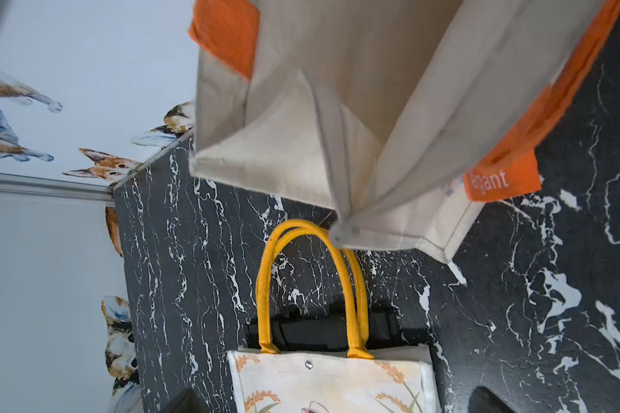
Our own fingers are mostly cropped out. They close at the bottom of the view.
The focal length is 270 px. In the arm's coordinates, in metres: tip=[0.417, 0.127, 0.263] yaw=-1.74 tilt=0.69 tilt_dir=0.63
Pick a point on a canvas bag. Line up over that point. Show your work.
Canvas bag: pixel (364, 393)
Spot straight below the gripper: (450, 292)
Offset right in the image ≈ -0.093 m
Offset up in the image ≈ -0.118 m
Image right, in the arm's axes = (cos(yaw), sin(yaw)) = (cos(-1.74), sin(-1.74)) = (-0.168, -0.986)
Image up, in the arm's axes = (-sin(yaw), cos(yaw)) = (0.986, -0.168)
Move = offset right * image right + offset up * image up = -0.093 * (-0.168, -0.986) + (-0.118) * (0.986, -0.168) = (-0.101, 0.112) m
Target = tip + move = (0.417, 0.127) + (-0.101, 0.112) = (0.316, 0.239) m
Length of the move = sqrt((-0.101)^2 + 0.112^2) = 0.151 m
Lined up before moving (within 0.02 m)? 0.151 >= 0.02, so no
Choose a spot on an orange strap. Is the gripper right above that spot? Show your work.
Orange strap: pixel (225, 22)
Spot straight below the gripper: (450, 292)
Offset right in the image ≈ -0.086 m
Offset up in the image ≈ 0.168 m
Image right, in the arm's axes = (cos(yaw), sin(yaw)) = (cos(-1.74), sin(-1.74)) = (-0.168, -0.986)
Image up, in the arm's axes = (-sin(yaw), cos(yaw)) = (0.986, -0.168)
Move = offset right * image right + offset up * image up = -0.086 * (-0.168, -0.986) + 0.168 * (0.986, -0.168) = (0.180, 0.057) m
Target = tip + move = (0.417, 0.127) + (0.180, 0.057) = (0.597, 0.184) m
Length of the move = sqrt(0.180^2 + 0.057^2) = 0.189 m
Lined up (within 0.02 m)? 0.189 >= 0.02, so no
